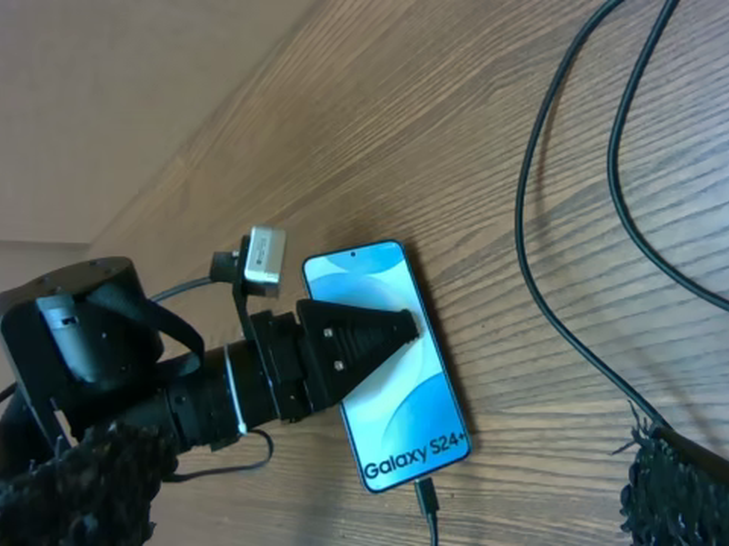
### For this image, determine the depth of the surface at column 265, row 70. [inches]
20.5 in.

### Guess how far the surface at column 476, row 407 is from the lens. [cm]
33.4 cm.

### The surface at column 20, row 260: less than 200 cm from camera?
Yes.

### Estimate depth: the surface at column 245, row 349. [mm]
313 mm.

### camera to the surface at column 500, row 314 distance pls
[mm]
318 mm.

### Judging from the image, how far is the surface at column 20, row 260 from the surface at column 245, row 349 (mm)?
919 mm.

